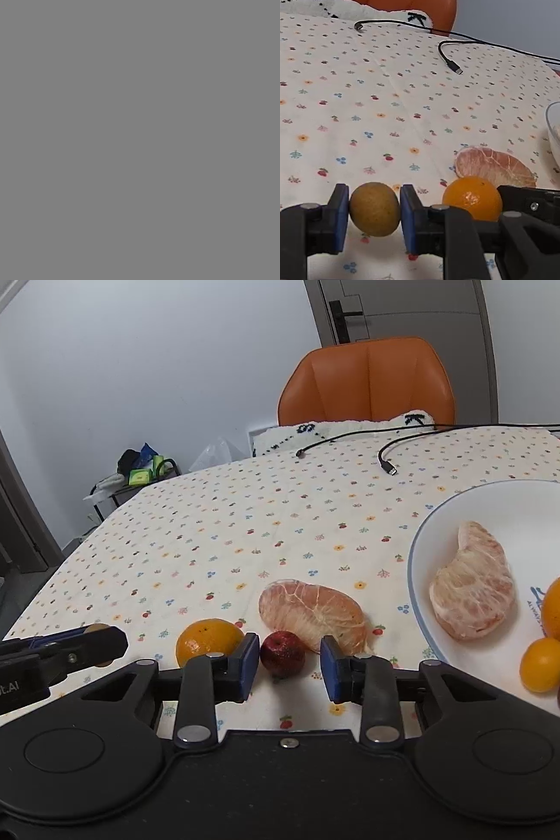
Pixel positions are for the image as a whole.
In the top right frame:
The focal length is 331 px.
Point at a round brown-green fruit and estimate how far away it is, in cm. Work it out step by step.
Position in the image: (374, 201)
Edge pixels: (374, 182), (374, 237)
Span in pixels = 237 - 182 = 55 px
Actual span ≈ 2.4 cm
Depth = focal length · actual span / span in pixels = 331 · 2.4 / 55 = 14.4 cm
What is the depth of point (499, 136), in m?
0.317
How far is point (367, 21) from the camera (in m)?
0.525
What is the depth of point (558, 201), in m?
0.146
